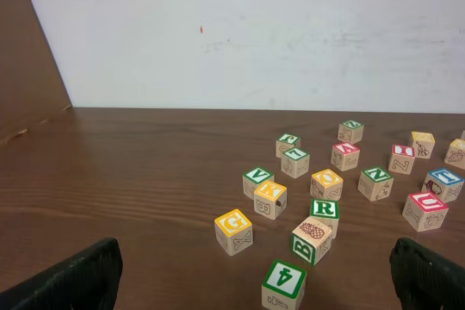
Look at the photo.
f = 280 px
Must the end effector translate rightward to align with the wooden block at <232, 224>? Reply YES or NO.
NO
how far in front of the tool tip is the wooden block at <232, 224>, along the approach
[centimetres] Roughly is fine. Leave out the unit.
16
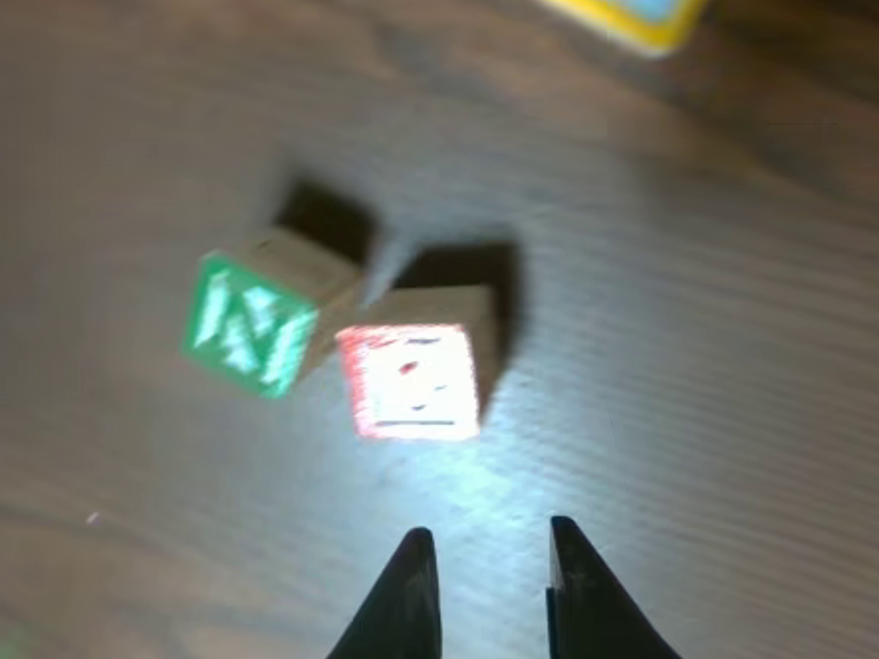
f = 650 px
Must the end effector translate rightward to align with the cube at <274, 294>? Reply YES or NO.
NO
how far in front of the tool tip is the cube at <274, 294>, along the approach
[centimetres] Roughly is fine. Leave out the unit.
7
